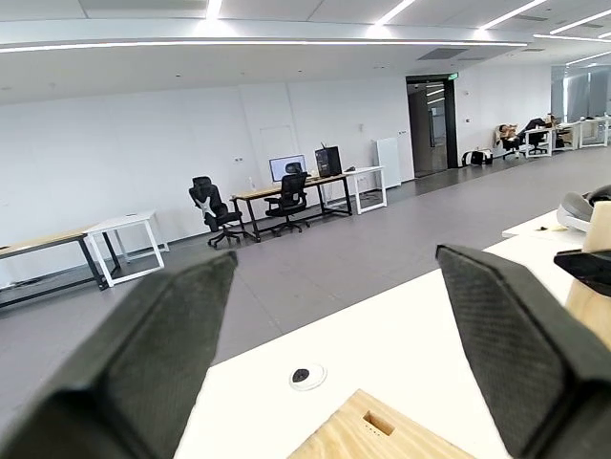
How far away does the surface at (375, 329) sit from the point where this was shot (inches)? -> approx. 19.9 inches
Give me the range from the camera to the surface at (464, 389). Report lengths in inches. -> approx. 14.5 inches
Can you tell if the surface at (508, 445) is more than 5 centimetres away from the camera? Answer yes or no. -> yes
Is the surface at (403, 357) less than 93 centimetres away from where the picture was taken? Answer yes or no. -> yes
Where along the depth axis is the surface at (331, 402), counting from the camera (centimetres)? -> approx. 37.8 centimetres
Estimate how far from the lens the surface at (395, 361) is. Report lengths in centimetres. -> approx. 43.2 centimetres
